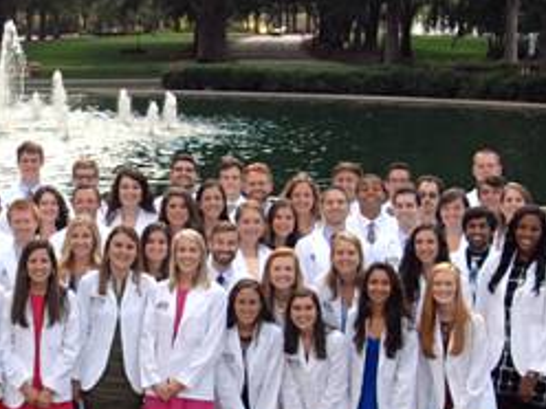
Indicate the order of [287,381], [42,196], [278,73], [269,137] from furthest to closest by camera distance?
[278,73] → [269,137] → [42,196] → [287,381]

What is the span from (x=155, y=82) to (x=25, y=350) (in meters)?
46.4

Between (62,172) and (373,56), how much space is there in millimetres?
43683

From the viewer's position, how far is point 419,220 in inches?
410

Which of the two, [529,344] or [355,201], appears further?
[355,201]

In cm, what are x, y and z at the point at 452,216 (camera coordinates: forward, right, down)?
(960, 110, 8)

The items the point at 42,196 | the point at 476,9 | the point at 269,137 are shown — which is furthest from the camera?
the point at 476,9

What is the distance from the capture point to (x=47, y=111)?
3830 centimetres

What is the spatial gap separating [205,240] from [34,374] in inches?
60.3

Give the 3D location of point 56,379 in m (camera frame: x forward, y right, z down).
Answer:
(7.81, -1.12, 0.91)

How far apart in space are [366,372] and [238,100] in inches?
1509

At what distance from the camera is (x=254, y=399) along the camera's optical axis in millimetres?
7791

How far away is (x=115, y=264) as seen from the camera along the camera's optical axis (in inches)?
312

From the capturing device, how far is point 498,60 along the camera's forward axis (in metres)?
66.7

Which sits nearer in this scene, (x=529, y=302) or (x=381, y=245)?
(x=529, y=302)

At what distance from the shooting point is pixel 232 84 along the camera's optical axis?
4784cm

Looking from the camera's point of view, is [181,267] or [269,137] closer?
[181,267]

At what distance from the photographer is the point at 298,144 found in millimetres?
32522

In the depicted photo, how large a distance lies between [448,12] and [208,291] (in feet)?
208

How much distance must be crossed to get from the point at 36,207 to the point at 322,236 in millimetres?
1902

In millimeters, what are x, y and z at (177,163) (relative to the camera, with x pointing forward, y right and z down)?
(11553, -728, -310)

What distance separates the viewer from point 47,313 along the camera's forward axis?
7.79 meters

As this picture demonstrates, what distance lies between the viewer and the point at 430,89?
4501cm
